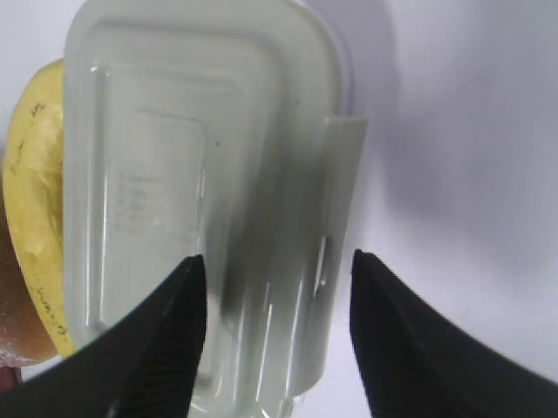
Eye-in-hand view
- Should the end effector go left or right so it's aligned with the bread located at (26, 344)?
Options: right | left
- left
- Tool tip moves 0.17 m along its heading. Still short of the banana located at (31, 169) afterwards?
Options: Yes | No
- No
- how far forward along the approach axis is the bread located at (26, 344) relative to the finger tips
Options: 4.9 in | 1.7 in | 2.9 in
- 2.9 in
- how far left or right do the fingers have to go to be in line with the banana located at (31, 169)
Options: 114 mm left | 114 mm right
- 114 mm left
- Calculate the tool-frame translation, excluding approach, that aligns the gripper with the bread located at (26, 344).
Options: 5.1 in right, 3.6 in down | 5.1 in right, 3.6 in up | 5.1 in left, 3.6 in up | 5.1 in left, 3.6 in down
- 5.1 in left, 3.6 in down
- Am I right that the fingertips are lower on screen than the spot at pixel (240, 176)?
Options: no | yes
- yes
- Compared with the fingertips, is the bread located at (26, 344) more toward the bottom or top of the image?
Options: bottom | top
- bottom
